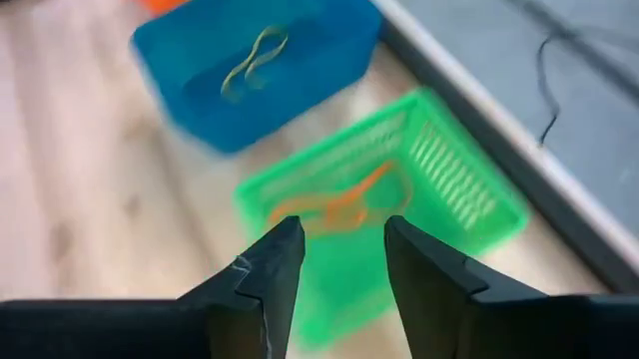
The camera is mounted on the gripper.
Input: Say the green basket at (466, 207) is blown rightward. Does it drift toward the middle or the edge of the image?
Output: the edge
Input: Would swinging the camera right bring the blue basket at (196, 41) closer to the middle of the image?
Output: no
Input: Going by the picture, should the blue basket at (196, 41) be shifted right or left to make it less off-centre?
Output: right
